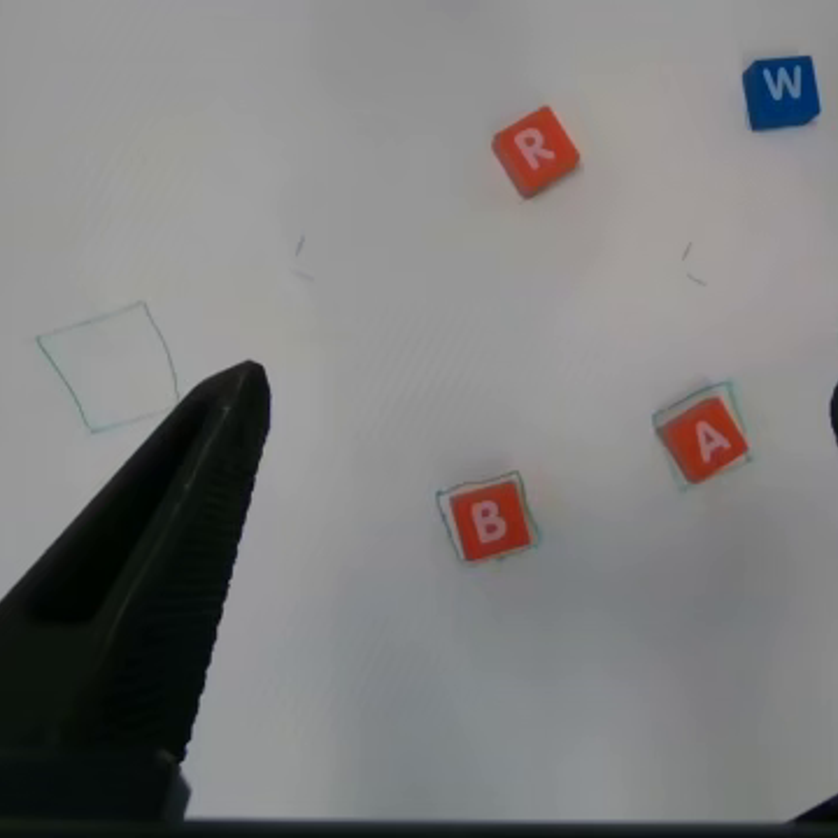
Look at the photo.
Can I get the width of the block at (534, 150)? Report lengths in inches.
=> Close to 1.3 inches.
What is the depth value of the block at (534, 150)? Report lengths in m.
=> 0.341 meters from the camera.
